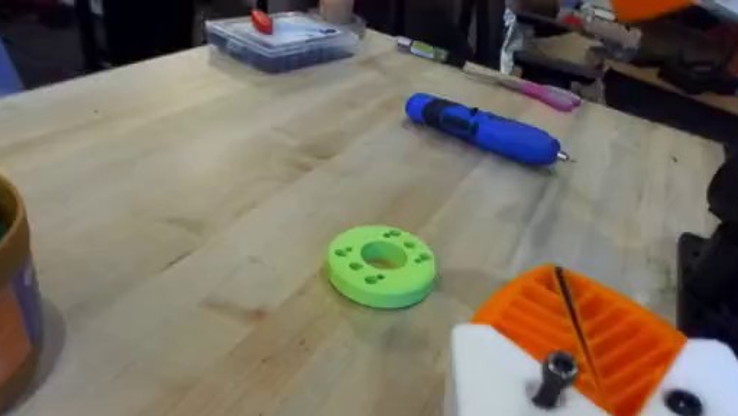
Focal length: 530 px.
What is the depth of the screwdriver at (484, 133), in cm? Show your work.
True size ≈ 4.5 cm
Endpoints: (479, 149), (491, 113)
Size in the image = sqrt((491 - 479)^2 + (149 - 113)^2) = 38 px
Distance = focal length * true size / size in the image = 530 * 4.5 / 38 = 62.8 cm
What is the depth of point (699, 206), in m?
0.665
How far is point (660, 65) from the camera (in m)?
1.657
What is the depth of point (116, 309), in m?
0.351
